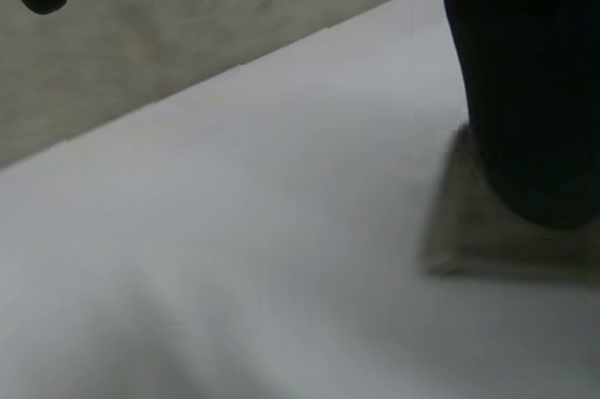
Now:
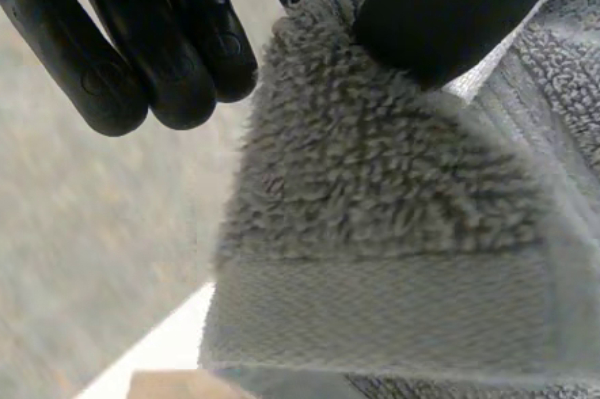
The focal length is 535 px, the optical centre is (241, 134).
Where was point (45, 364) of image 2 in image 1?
out of view
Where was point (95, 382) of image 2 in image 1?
out of view
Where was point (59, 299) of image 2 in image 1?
out of view
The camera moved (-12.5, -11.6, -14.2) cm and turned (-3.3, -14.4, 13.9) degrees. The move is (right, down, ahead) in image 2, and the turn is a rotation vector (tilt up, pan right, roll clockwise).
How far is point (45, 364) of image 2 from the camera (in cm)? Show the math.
Match in image 1: out of view, so can't triangulate
Depth by eye ≈ 68.1 cm
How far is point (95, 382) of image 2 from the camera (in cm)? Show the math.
Match in image 1: out of view, so can't triangulate
Depth by eye ≈ 70.8 cm
